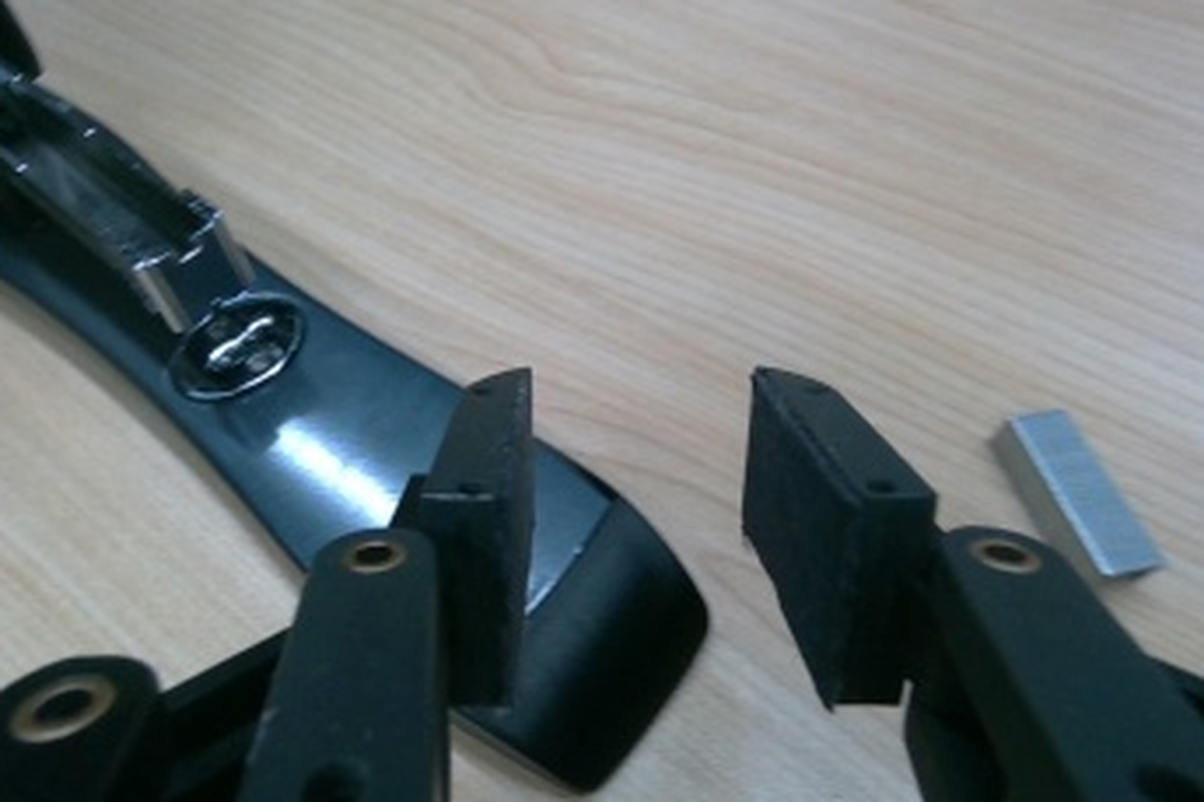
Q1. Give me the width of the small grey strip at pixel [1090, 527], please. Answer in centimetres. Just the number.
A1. 1.5

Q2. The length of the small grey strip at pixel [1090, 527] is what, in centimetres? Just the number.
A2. 3.4

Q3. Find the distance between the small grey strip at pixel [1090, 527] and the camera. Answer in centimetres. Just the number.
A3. 14.0

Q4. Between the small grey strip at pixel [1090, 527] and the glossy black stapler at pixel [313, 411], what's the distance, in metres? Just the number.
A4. 0.149

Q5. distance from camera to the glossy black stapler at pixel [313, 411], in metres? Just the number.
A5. 0.150

